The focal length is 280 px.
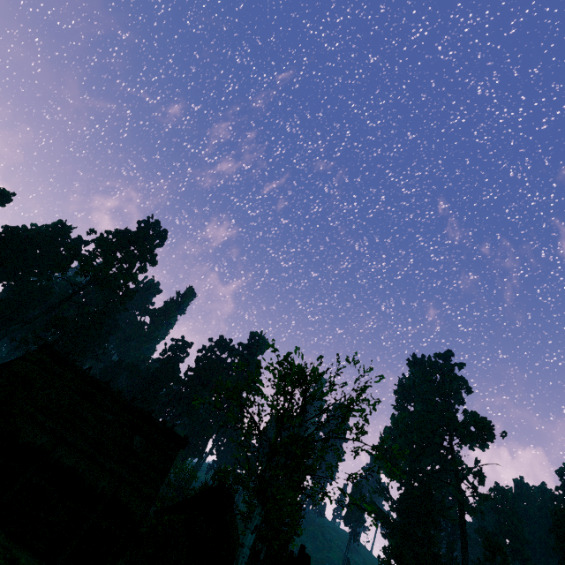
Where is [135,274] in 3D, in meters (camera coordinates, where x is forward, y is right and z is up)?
(72.38, -37.66, 1.92)

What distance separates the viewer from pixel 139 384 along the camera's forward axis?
75938 millimetres

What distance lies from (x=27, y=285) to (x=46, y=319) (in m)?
13.6

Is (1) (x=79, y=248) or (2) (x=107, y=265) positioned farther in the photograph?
(1) (x=79, y=248)

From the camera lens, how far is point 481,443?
6066cm

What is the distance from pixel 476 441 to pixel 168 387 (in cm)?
7881

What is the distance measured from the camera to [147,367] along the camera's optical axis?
76.8 metres

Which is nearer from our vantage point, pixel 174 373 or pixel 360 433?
pixel 360 433

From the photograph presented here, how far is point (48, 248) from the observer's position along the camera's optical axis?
68812 millimetres

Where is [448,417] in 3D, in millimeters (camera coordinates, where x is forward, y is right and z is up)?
(64000, 37500, -30500)

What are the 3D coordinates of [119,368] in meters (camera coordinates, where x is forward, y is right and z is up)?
(74.81, -43.13, -22.79)

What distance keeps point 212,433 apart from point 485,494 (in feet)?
202

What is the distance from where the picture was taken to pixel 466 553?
52938mm

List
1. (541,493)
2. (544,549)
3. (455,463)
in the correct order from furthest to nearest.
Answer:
(541,493) > (544,549) > (455,463)

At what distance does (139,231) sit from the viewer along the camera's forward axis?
77188 millimetres

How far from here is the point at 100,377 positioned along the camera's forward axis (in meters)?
68.4

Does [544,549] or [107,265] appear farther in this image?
[544,549]

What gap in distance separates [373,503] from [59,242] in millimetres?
101520

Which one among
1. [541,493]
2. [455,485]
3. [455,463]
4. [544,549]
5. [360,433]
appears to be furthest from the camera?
[541,493]

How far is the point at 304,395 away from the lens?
2056 centimetres

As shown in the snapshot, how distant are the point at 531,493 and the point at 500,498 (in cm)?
1573

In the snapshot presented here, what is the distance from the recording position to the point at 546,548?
225 ft

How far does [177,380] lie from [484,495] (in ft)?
228
